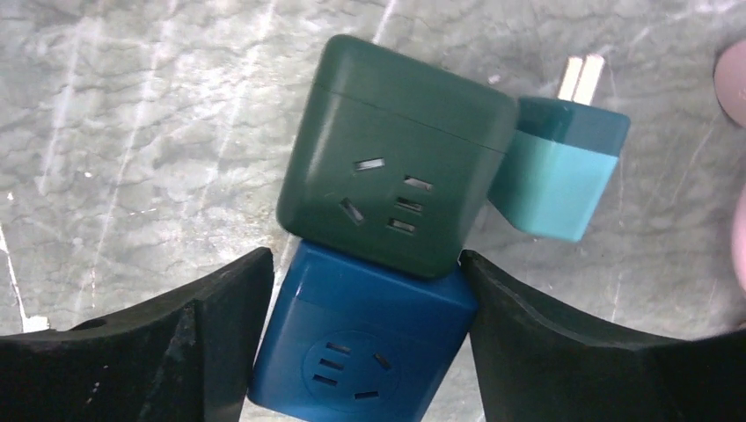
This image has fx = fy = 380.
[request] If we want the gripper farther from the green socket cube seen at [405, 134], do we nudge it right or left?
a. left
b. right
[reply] a.
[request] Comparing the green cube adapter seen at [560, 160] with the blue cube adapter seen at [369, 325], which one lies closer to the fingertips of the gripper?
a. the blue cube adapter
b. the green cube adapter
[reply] a.
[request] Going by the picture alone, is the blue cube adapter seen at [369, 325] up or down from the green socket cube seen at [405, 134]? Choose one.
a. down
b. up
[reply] a.
